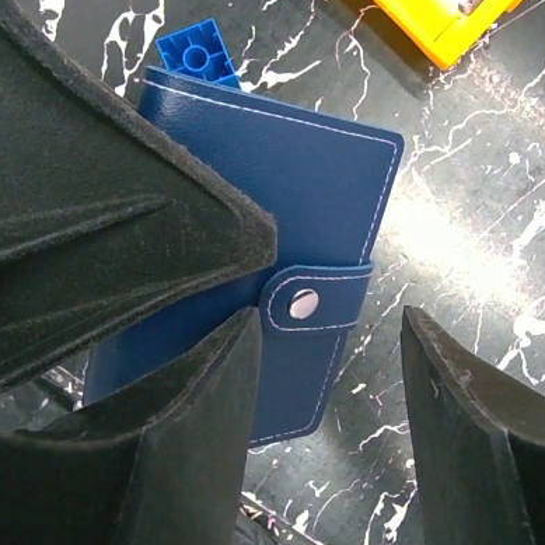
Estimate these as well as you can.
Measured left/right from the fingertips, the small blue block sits 73 mm left.
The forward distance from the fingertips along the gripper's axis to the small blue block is 179 mm.
